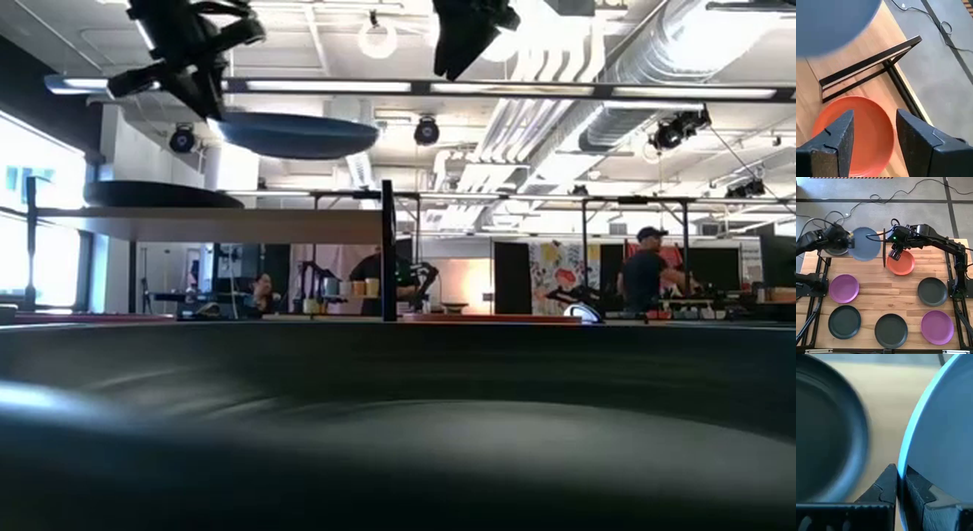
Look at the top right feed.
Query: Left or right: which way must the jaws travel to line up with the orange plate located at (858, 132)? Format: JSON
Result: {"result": "left"}
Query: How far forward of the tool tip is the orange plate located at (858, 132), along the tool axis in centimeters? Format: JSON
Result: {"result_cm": 24.1}
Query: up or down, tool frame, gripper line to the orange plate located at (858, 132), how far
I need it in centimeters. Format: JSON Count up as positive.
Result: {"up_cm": -18.8}
